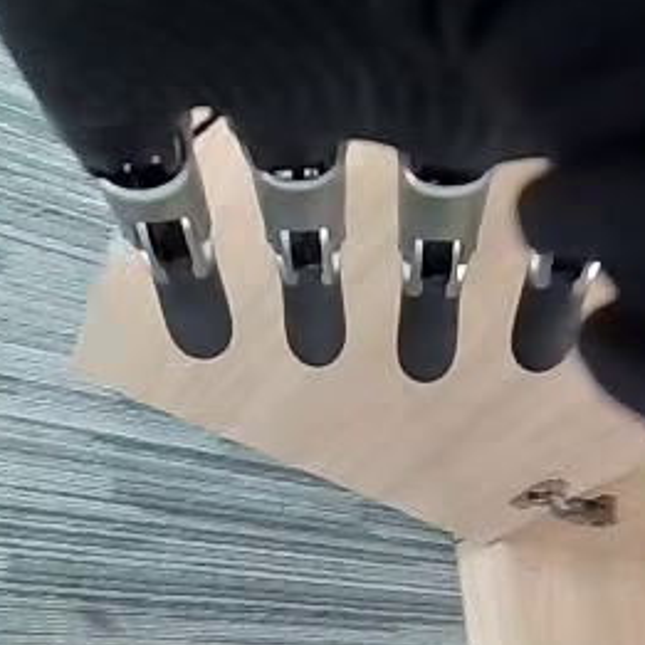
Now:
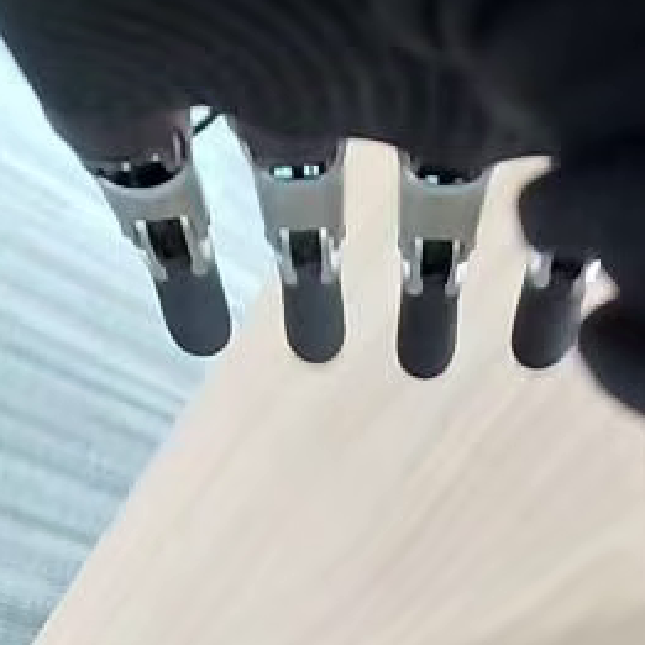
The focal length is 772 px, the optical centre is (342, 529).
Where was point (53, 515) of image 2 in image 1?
hidden
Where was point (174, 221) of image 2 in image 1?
on the gripper
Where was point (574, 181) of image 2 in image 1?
on the gripper
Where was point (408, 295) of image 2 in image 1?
on the gripper
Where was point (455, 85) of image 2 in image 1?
on the gripper
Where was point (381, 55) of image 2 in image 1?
on the gripper
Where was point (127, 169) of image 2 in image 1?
on the gripper
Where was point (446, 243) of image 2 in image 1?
on the gripper
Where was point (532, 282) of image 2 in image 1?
on the gripper
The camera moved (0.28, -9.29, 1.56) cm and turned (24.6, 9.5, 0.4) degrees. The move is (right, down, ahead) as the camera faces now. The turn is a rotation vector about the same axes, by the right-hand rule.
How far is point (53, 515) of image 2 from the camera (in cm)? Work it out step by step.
In image 1: hidden, so can't triangulate
Estimated depth ≈ 78.7 cm
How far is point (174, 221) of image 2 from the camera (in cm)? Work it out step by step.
In image 1: it moves with the camera, so can't triangulate
Estimated depth ≈ 13.3 cm
